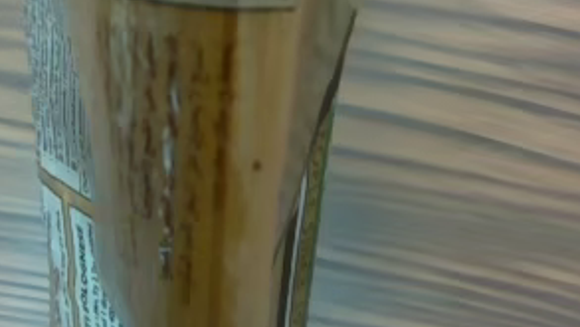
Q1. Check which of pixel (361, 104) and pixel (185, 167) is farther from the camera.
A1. That's pixel (361, 104).

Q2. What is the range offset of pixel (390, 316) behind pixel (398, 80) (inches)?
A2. Something like 1.0 in.

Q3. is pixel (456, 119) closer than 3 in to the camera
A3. No.

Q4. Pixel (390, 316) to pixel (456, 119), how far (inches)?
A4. About 2.1 in.

